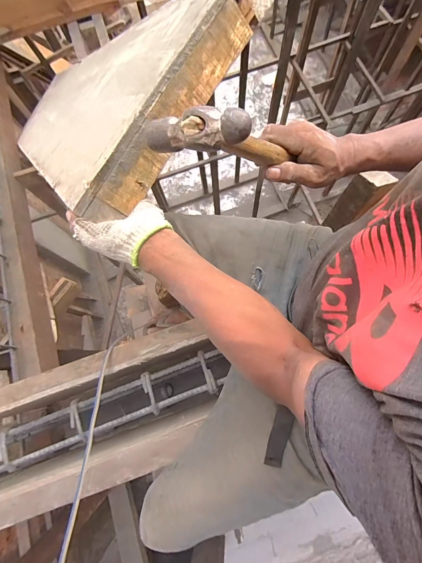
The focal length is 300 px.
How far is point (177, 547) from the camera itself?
50.5cm

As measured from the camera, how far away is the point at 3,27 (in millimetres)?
1321

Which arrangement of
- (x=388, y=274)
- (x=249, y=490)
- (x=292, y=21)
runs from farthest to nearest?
(x=292, y=21) → (x=249, y=490) → (x=388, y=274)

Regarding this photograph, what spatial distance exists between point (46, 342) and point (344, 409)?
1095 mm

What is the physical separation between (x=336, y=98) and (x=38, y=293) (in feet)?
8.218

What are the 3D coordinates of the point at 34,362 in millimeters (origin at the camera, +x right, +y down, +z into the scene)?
(-574, 262, 1013)

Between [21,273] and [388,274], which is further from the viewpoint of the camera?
[21,273]

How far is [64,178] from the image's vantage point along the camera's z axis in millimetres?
478

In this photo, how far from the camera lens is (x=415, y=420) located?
167 mm

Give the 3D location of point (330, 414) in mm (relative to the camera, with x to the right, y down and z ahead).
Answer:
(91, 100, 231)

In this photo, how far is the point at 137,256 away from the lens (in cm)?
37.7

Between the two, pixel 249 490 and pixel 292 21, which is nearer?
pixel 249 490

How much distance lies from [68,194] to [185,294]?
0.753 ft

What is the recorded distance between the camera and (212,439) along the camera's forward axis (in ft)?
1.540

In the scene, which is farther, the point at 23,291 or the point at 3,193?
the point at 3,193

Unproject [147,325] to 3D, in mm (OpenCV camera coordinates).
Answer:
(-198, 134, 950)

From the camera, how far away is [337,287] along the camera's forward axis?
0.995 feet

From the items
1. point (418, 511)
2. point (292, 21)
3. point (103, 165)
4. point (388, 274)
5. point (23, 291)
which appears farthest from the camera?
point (292, 21)

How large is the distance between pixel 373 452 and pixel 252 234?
39.8 centimetres

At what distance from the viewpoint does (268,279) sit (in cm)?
49.7

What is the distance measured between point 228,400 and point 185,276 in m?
0.228

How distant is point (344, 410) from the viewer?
0.733 feet

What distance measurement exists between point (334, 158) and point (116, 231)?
0.277 metres
